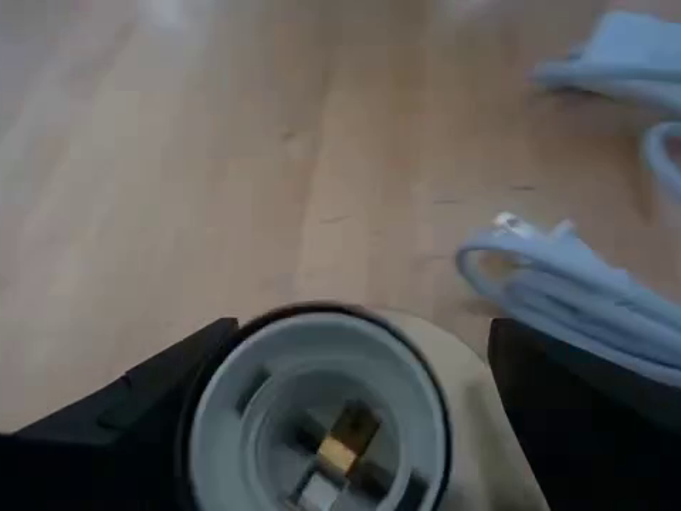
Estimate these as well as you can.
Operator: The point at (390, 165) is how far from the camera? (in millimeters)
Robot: 194 mm, roughly.
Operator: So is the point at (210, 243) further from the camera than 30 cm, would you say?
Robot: no
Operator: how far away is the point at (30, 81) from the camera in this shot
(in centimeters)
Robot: About 25.6 cm from the camera.
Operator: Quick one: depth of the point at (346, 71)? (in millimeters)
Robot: That's 229 mm.
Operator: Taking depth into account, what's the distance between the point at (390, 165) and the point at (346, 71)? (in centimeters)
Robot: Roughly 6.7 cm.
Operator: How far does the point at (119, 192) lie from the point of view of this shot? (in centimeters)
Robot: About 20.3 cm.
